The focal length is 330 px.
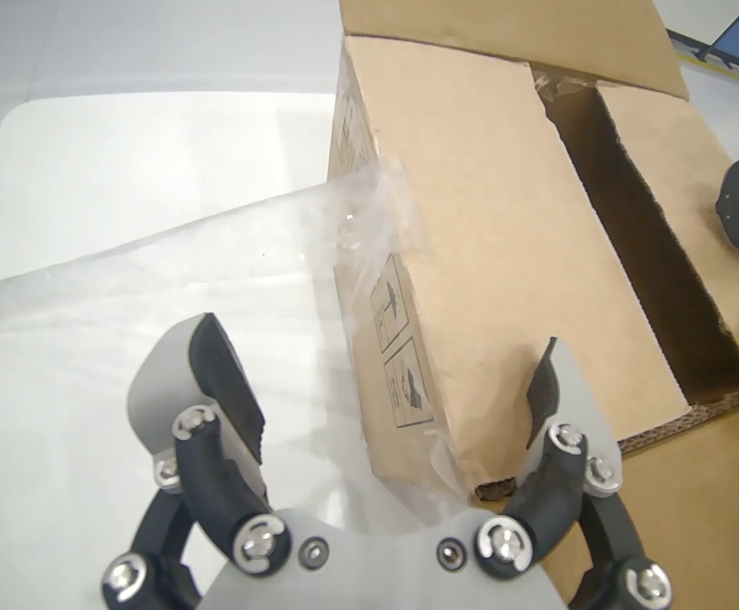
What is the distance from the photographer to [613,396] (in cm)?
12.0

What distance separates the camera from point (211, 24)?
143.8 centimetres

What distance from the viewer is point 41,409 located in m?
0.22

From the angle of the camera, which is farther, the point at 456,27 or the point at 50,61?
the point at 50,61

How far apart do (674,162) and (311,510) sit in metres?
0.35

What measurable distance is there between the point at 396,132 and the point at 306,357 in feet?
0.59

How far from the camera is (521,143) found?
0.17 metres

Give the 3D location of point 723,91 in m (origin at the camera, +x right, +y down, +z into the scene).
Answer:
(3.134, -1.933, 2.505)

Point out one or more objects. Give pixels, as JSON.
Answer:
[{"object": "film", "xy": [171, 271]}]

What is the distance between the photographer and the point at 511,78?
19.1 centimetres

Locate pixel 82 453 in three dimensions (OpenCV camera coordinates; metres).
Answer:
(-0.194, 0.099, 0.211)

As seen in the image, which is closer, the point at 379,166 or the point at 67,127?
the point at 379,166

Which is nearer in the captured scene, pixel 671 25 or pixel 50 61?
pixel 50 61

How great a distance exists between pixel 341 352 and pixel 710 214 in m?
0.28

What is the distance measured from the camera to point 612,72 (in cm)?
22.9

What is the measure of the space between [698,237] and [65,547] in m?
0.44

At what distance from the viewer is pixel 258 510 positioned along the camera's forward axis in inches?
2.68

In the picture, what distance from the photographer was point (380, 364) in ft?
0.57
